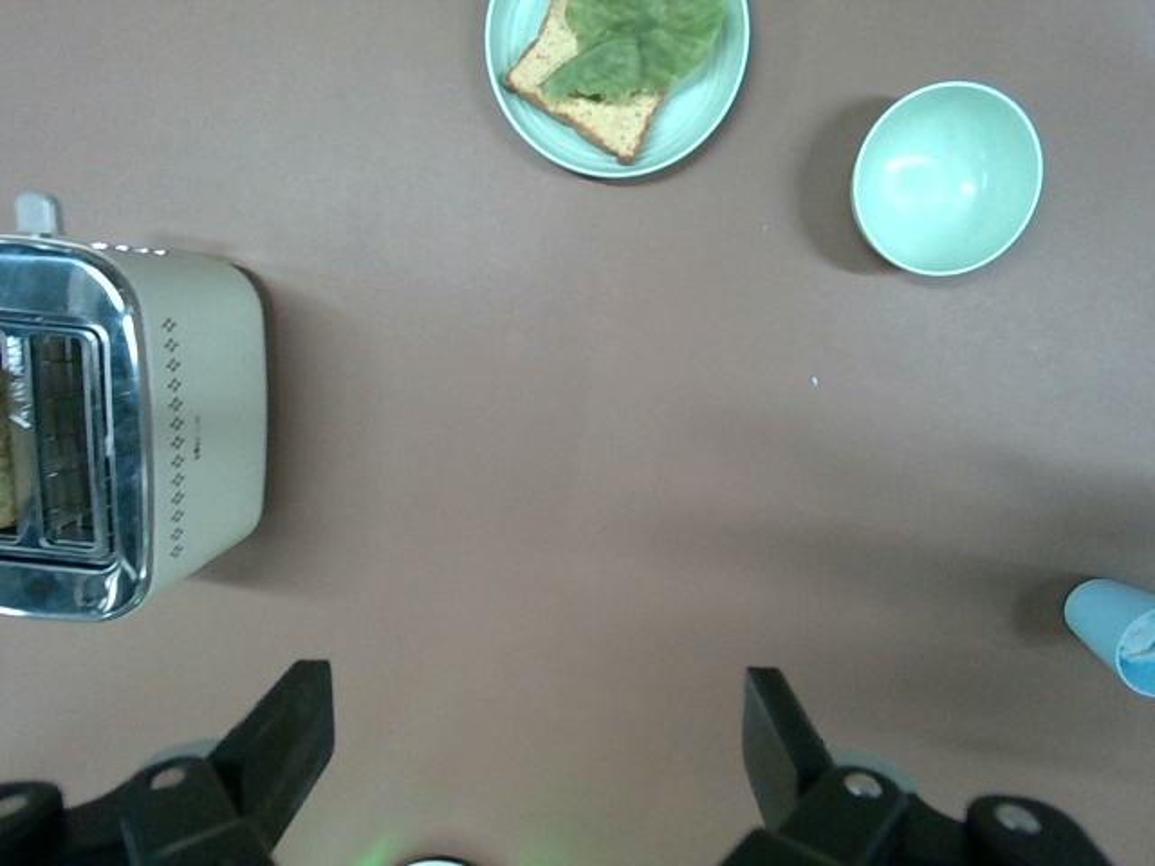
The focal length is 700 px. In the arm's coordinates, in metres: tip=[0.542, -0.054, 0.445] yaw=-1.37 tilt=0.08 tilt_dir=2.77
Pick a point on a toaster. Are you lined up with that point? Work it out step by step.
Toaster: pixel (134, 386)
Going straight down, the gripper lands at: (594, 431)
Error right in the picture ≈ -0.282 m
Error up in the picture ≈ 0.057 m
Picture right, in the arm's axes = (cos(yaw), sin(yaw)) = (cos(-1.37), sin(-1.37)) = (0.199, -0.980)
Picture up, in the arm's axes = (-sin(yaw), cos(yaw)) = (0.980, 0.199)
Move = error right × picture right + error up × picture up = -0.282 × (0.199, -0.980) + 0.057 × (0.980, 0.199) = (0.000, 0.288) m
Goal = tip + move = (0.542, -0.054) + (0.000, 0.288) = (0.542, 0.234) m
Distance to move = √(0.000² + 0.288²) = 0.288 m
Lined up (within 0.02 m)? 0.288 ≥ 0.02, so no
